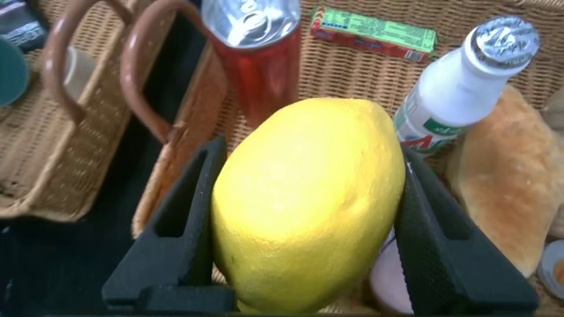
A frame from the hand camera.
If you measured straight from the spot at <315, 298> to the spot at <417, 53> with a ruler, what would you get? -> 292mm
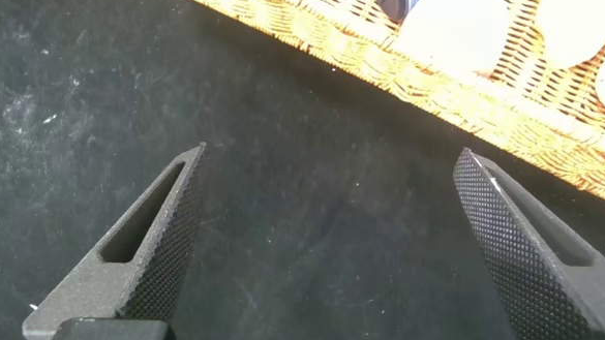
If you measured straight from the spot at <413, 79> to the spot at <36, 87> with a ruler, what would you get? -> 294mm
